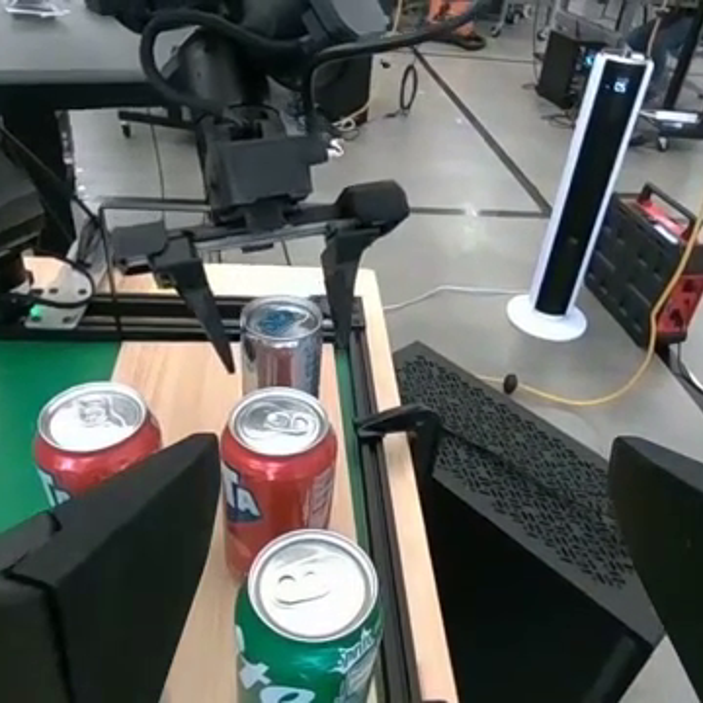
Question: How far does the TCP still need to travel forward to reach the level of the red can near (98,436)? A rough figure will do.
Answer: Roughly 190 millimeters.

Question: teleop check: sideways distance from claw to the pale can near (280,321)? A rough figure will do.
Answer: Left: 61 millimeters.

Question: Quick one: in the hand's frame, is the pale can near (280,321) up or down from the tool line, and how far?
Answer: Down: 66 millimeters.

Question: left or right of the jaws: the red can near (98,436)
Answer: Left.

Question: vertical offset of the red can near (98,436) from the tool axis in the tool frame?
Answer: Down: 98 millimeters.

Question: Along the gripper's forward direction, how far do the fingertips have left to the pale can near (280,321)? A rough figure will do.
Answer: Roughly 285 millimeters.

